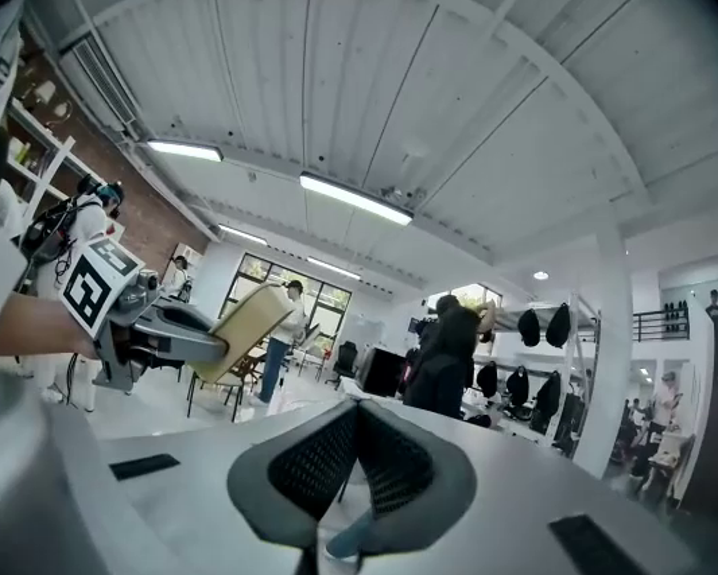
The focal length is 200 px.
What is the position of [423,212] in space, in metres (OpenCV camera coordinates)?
(0.817, -0.962, 2.462)

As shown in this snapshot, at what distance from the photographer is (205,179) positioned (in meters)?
3.116

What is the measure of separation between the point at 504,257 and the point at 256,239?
4.918 m

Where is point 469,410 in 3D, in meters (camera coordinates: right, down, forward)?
(0.928, 1.010, 1.411)

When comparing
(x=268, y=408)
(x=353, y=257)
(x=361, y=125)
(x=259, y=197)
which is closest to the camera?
(x=361, y=125)

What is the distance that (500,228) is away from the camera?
7.035ft

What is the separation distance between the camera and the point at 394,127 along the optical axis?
4.918ft

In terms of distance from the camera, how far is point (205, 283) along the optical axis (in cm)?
508.7

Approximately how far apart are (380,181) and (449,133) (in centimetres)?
96.0

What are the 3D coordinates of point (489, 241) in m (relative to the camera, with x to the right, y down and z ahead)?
(1.752, -0.633, 2.461)

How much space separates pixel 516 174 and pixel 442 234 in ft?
3.796

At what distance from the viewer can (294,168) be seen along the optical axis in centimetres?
226.7

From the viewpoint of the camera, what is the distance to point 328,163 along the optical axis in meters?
2.182

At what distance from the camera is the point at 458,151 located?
1.492 meters

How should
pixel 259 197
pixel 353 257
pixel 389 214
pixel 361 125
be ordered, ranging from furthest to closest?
1. pixel 353 257
2. pixel 259 197
3. pixel 389 214
4. pixel 361 125

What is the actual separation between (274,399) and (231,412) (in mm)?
935

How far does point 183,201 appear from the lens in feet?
12.292

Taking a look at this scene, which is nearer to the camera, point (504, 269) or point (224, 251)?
point (504, 269)

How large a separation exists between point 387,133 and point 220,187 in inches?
136.06

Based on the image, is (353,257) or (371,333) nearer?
(353,257)

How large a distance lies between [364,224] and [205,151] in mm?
2397

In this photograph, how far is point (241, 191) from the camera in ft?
10.786
